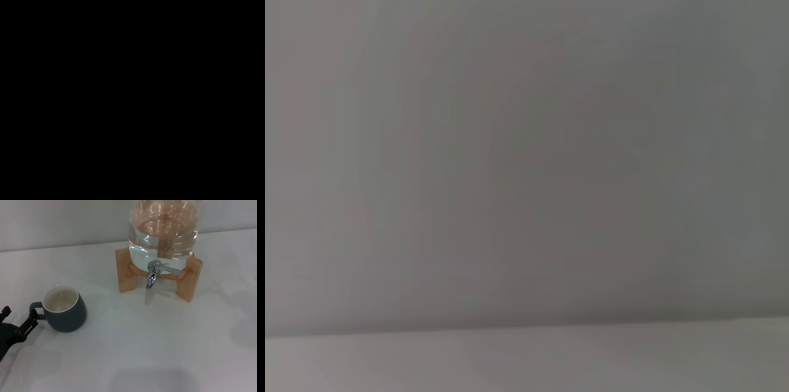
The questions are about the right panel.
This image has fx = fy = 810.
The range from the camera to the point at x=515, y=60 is 44.3 cm.
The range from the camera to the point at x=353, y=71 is 41.6 cm.
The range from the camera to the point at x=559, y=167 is 47.1 cm.
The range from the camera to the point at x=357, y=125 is 42.5 cm.
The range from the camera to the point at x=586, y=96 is 46.4 cm.
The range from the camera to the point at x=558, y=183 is 47.3 cm.
